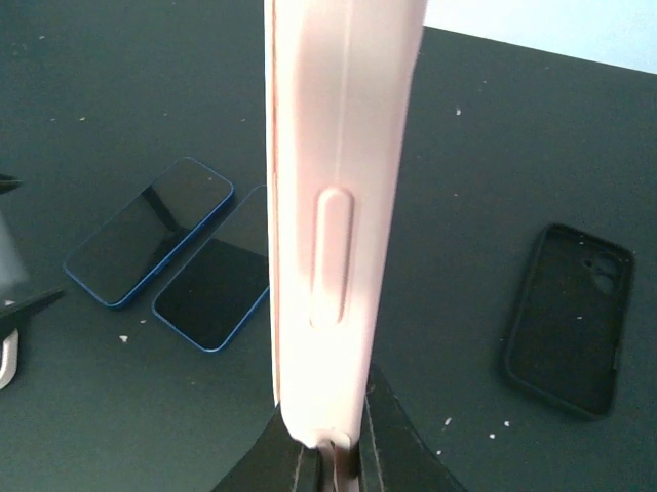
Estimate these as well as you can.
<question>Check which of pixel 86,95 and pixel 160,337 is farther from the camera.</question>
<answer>pixel 86,95</answer>
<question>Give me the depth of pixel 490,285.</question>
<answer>approximately 0.325 m</answer>
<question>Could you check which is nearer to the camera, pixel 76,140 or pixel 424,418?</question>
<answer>pixel 424,418</answer>
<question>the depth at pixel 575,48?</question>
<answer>approximately 0.459 m</answer>
